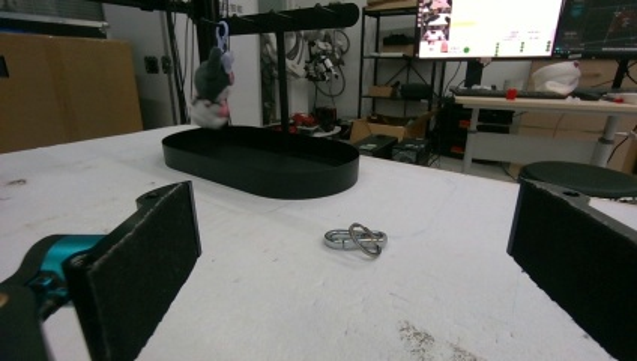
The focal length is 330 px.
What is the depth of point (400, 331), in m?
0.178
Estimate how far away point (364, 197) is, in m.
0.350
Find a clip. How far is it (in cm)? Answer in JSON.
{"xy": [352, 238], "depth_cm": 25.4}
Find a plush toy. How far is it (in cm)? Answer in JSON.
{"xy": [214, 74], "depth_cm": 47.5}
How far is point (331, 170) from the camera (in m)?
0.342
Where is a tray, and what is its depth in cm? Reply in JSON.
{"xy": [281, 161], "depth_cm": 46.6}
